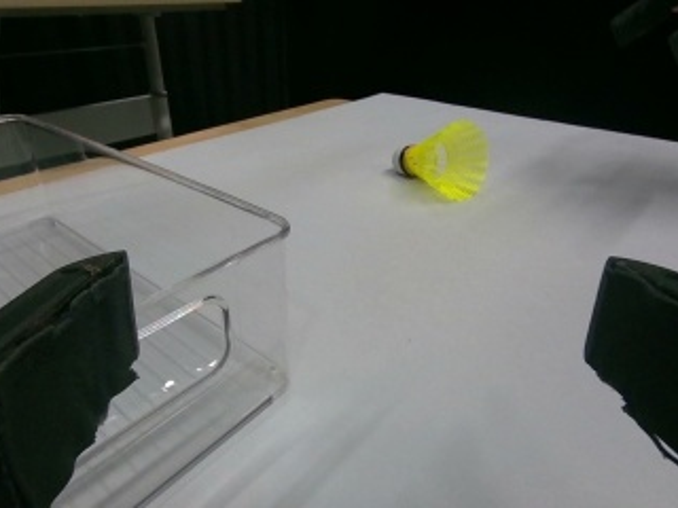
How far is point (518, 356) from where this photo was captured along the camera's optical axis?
228 millimetres

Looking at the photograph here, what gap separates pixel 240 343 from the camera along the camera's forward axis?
0.168 metres

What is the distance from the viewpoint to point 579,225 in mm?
355

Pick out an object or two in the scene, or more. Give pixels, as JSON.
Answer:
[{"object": "cut-out handle", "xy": [189, 318]}]

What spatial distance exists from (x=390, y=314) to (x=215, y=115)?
2001mm

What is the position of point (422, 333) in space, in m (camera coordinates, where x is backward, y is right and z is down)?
(-0.240, 0.043, 0.041)

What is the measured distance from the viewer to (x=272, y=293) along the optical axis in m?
0.167

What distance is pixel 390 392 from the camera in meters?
0.204

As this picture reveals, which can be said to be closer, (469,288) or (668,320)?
(668,320)

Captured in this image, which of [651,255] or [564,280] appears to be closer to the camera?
[564,280]

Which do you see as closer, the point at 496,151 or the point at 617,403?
the point at 617,403

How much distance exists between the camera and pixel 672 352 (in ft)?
0.238

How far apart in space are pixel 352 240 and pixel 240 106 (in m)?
1.927

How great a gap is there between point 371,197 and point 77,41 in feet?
6.395

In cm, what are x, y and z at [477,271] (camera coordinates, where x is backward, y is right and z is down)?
(-29.3, 8.7, 1.1)

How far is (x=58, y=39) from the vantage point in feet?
5.755

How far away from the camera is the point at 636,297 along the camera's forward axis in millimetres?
79

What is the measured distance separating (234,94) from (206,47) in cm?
22.0
